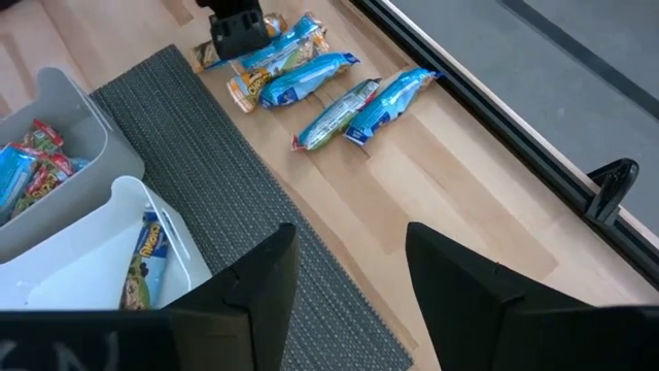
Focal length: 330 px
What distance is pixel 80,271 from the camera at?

35.3 cm

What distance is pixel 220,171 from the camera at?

38.8 cm

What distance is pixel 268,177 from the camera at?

38.2 cm

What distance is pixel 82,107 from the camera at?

39.8 cm

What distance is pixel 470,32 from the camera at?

145.7 cm

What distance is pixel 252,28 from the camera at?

32.2 cm

